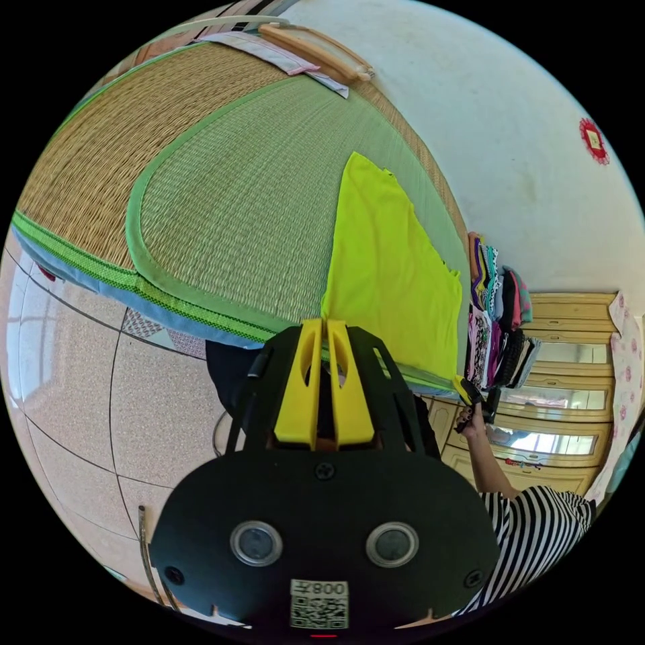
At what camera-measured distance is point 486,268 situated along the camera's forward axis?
35.27 inches

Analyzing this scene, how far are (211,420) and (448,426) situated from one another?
197.9cm

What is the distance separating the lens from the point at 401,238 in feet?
1.15

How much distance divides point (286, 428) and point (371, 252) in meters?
0.28

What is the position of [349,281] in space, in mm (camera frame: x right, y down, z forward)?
(32, -64, 249)

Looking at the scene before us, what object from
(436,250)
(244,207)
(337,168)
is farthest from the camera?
(436,250)

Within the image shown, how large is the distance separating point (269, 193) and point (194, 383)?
2.440 ft

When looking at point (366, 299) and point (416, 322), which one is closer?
point (366, 299)

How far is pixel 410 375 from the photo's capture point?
15.22 inches

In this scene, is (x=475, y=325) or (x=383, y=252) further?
(x=475, y=325)

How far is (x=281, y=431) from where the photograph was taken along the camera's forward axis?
6.2cm

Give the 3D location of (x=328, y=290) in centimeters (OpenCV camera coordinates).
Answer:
(0.3, -4.7, 22.6)

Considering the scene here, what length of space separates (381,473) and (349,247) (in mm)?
261

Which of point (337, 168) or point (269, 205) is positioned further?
point (337, 168)

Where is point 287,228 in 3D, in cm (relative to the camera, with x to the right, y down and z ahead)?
(-4.5, -11.9, 20.4)

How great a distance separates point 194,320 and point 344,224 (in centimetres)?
22.8

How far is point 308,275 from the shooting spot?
0.22m

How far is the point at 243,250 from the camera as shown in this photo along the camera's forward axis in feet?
0.57

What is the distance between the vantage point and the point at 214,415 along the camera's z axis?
2.226 ft

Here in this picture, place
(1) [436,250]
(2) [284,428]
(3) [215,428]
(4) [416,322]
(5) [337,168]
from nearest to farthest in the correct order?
(2) [284,428], (5) [337,168], (4) [416,322], (1) [436,250], (3) [215,428]

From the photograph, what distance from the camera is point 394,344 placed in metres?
0.33

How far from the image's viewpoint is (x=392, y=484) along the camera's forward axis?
4.2cm

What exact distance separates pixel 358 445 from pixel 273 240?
0.679 feet
